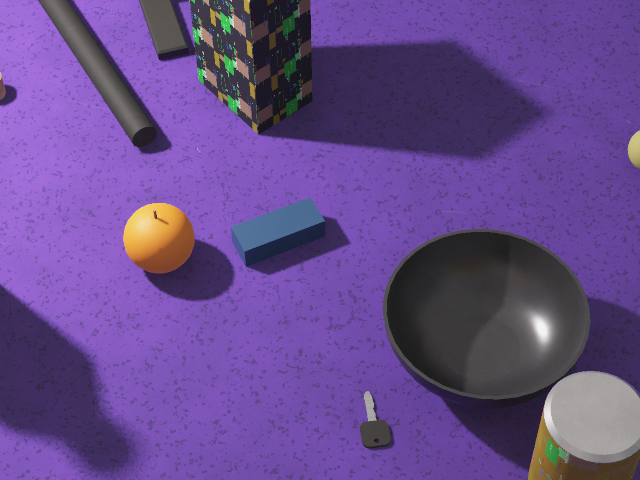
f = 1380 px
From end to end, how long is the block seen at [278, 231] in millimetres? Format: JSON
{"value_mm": 79}
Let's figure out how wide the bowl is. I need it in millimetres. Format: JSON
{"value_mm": 160}
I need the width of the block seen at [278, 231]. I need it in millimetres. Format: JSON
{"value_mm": 35}
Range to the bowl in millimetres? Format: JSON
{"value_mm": 1140}
